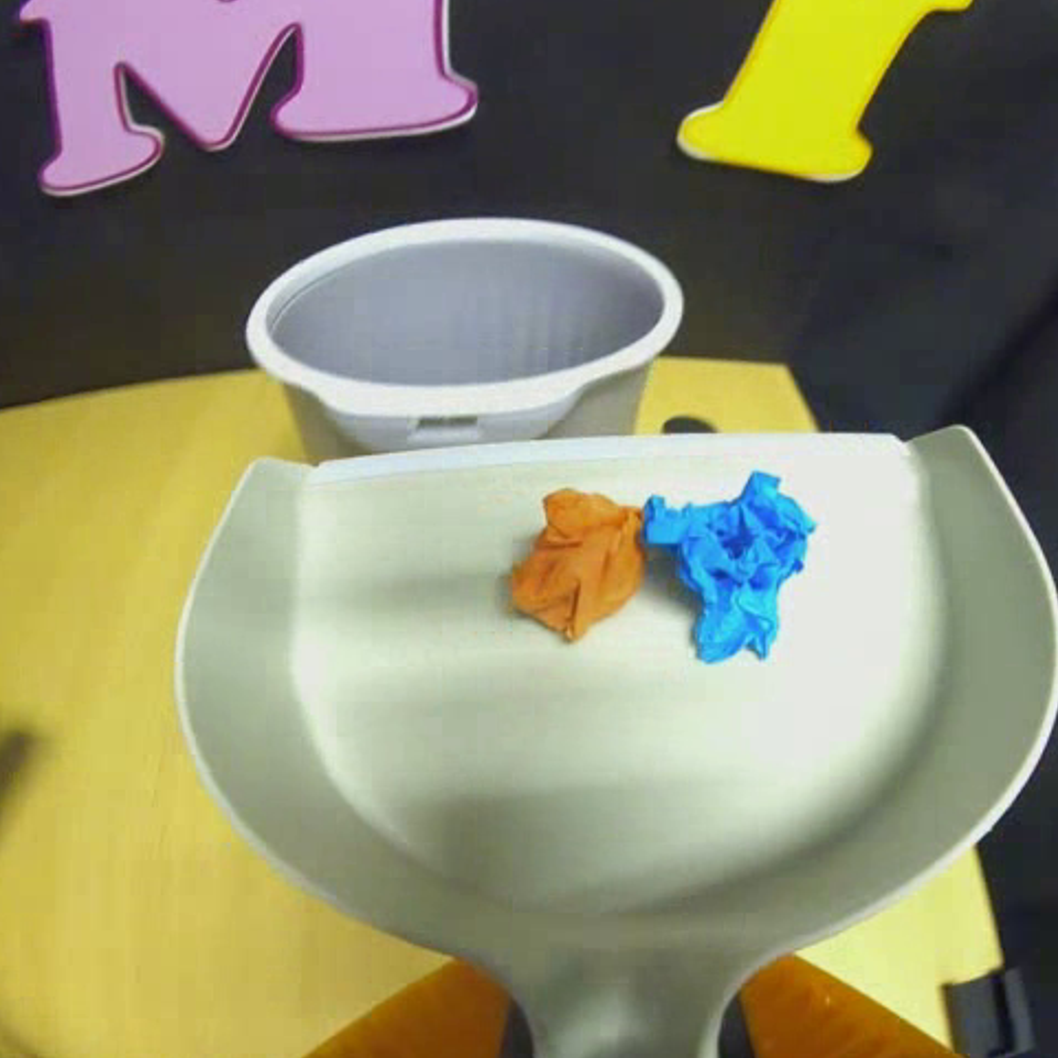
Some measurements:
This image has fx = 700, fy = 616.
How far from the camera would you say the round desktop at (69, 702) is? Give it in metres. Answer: 0.373
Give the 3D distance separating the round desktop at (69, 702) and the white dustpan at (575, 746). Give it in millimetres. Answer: 426
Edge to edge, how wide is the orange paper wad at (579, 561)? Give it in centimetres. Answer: 3.1
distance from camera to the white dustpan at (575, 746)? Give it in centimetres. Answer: 16.6
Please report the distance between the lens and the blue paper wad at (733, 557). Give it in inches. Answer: 7.0
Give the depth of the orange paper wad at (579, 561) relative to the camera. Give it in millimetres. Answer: 177
